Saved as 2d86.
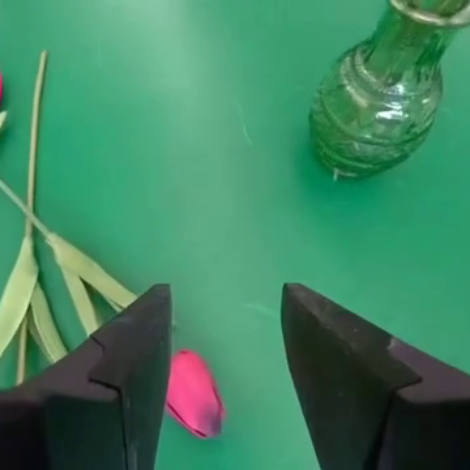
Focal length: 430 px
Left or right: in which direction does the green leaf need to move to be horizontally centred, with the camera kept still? right
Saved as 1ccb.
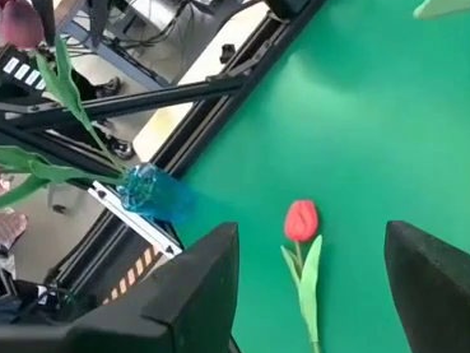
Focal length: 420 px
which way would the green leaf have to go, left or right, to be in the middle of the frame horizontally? left
